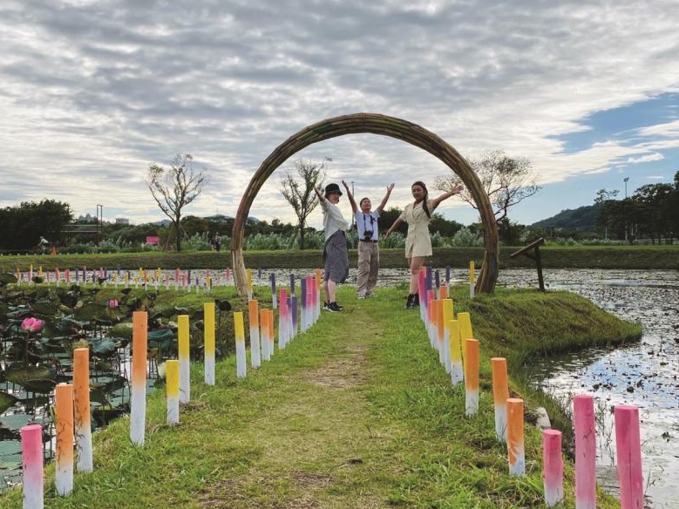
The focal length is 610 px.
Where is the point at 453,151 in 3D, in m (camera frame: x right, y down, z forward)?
(2.17, -1.97, 11.74)

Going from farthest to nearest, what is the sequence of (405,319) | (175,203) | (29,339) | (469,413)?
(175,203) → (405,319) → (29,339) → (469,413)

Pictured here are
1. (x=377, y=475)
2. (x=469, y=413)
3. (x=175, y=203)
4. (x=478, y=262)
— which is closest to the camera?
(x=377, y=475)

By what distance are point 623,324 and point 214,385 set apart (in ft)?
31.3

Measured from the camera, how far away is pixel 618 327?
40.5 ft

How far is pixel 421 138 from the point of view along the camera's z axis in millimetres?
11875

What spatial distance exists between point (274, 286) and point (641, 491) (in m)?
9.22

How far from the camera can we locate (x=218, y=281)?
17530 millimetres

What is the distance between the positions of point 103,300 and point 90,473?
32.8ft

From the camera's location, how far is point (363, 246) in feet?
40.7

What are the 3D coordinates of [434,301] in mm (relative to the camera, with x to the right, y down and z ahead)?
(1106, 545, 7179)

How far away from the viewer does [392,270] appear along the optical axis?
28.3 m

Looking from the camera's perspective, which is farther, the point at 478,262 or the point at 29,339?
the point at 478,262

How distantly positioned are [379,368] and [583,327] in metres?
6.92

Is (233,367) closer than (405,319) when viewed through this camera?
Yes

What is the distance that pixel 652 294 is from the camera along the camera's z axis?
59.9 feet

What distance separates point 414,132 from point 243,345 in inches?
270

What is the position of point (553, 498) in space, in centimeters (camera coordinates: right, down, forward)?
(116, 132, 337)

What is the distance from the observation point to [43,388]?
4.79 meters

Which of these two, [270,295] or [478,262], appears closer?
[270,295]

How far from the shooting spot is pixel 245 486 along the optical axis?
367cm

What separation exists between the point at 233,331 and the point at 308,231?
112ft

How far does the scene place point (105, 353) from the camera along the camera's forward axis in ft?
21.0
